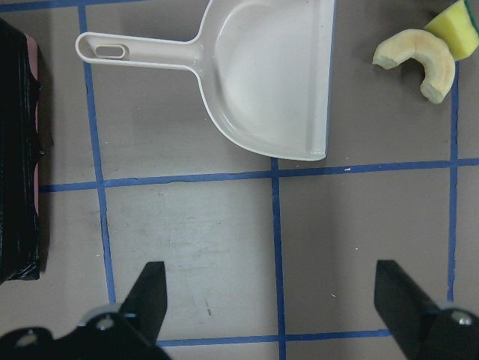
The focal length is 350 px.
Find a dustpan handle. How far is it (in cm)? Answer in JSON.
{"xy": [97, 48], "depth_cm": 37.4}
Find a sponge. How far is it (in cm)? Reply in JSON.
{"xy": [454, 25], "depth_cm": 40.4}
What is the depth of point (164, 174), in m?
0.475
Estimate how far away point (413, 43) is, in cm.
41.5
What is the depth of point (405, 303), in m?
0.115
